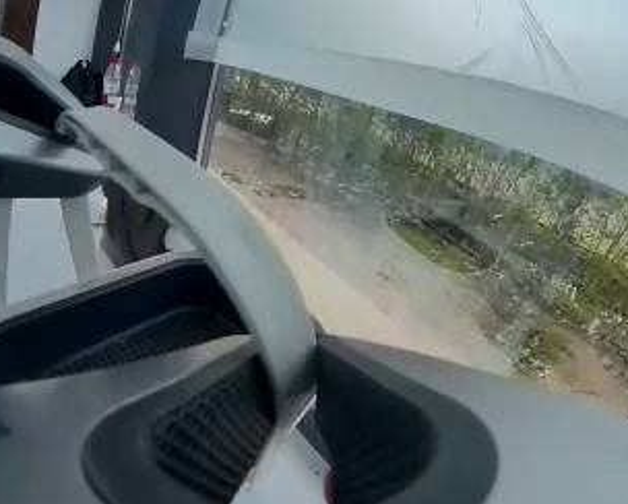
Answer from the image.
The depth at pixel <472, 182> is 27 cm.
Along the camera's viewing axis, pixel <358, 69> is 29 cm out.
Pixel <507, 65> sits 19 cm from the camera.
The depth of pixel <98, 5> is 82 cm.
